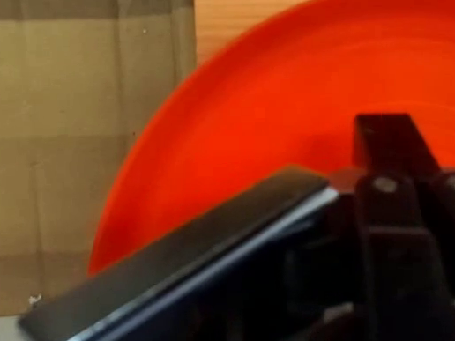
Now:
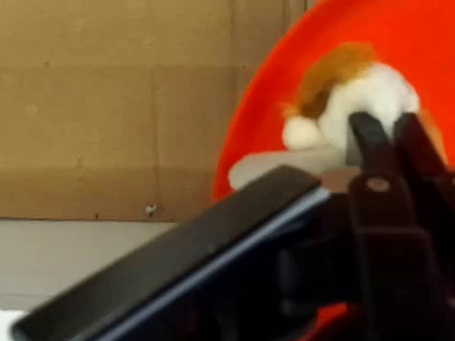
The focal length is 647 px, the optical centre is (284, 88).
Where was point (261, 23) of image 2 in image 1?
[150, 84]
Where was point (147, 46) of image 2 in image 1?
[23, 116]
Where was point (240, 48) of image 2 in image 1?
[128, 113]
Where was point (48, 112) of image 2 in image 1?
out of view
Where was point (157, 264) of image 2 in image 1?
on the gripper
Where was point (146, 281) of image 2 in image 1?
on the gripper
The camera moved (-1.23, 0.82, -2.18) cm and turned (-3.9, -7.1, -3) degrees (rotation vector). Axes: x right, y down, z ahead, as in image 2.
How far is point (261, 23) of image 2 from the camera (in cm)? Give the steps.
Same point in image 1: (150, 84)
Lens distortion: small
With the camera's turn undone = (150, 84) rotated by (3.9, 7.1, 3) degrees = (233, 35)
Shift in x = 233 − 261 = -28 px
Pixels from centre = 233 − 284 = -51 px
Depth = (focal length × move right − pixels from centre × move ahead) ÷ shift = (647 × (-1.23) − (-51) × (-2.18)) ÷ (-28) = (-795.81 − 111.18) ÷ (-28) = -906.99 ÷ (-28) = 32.4 cm
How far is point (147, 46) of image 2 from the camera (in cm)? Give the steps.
Same point in image 1: (23, 116)
Lens distortion: small
With the camera's turn undone = (23, 116) rotated by (3.9, 7.1, 3) degrees = (112, 61)
Shift in x = 112 − 147 = -35 px
Pixels from centre = 112 − 284 = -172 px
Depth = (focal length × move right − pixels from centre × move ahead) ÷ shift = (647 × (-1.23) − (-172) × (-2.18)) ÷ (-35) = (-795.81 − 374.96) ÷ (-35) = -1170.77 ÷ (-35) = 33.5 cm
